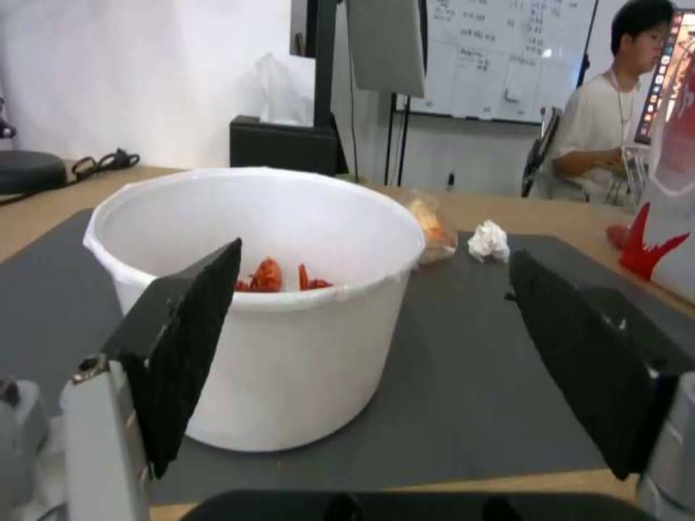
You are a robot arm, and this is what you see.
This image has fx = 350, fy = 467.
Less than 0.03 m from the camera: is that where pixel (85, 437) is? no
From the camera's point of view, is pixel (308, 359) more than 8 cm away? yes
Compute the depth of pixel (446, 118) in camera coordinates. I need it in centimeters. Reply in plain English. The camera sees pixel (446, 118) at a depth of 314.0 cm.
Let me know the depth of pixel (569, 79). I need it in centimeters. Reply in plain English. In this image, the depth of pixel (569, 79) is roughly 300.2 cm.
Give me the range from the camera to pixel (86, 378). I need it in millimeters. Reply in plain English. Pixel (86, 378) sits 71 mm from the camera.
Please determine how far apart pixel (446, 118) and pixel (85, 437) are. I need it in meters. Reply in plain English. The actual distance between pixel (446, 118) and pixel (85, 437) is close to 3.363 m.
